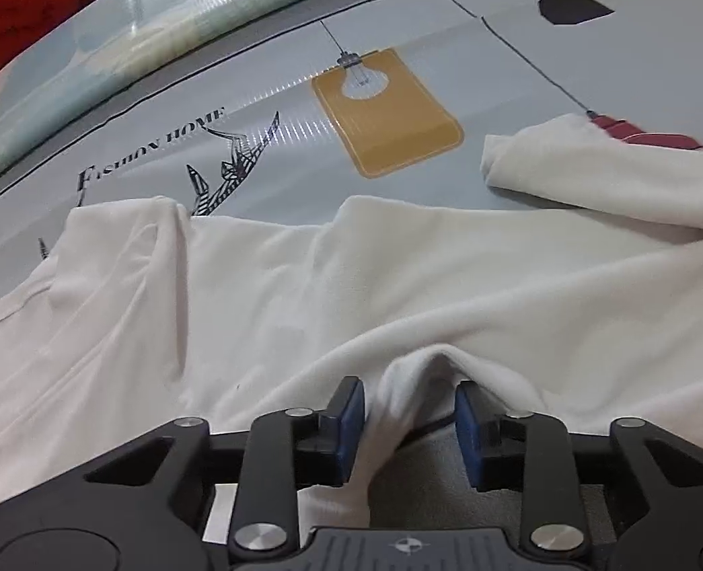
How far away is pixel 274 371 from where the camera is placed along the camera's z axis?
0.189 metres

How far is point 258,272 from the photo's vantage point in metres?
0.239

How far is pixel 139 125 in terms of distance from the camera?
13.71 inches

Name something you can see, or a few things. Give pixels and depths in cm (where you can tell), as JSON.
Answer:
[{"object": "shirt", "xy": [483, 292]}, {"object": "bed sheet", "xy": [388, 44], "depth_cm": 31.8}]

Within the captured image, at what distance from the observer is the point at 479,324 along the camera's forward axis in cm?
16.5

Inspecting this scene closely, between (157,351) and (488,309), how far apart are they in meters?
0.154

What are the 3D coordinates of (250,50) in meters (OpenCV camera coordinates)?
(-0.083, -0.182, 0.362)

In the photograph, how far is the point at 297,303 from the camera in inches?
8.79

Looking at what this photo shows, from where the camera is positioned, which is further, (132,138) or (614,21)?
(132,138)

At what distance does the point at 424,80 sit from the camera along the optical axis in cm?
28.7

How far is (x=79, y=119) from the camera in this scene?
1.280 feet

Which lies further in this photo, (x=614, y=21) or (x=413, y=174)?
(x=614, y=21)

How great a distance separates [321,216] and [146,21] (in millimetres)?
373

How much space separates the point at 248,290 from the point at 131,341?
2.62 inches

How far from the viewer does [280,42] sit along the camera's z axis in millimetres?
356

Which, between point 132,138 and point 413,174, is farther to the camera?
point 132,138

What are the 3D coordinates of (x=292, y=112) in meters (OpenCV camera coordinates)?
(-0.038, -0.106, 0.299)

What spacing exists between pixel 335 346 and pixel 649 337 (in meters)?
0.120
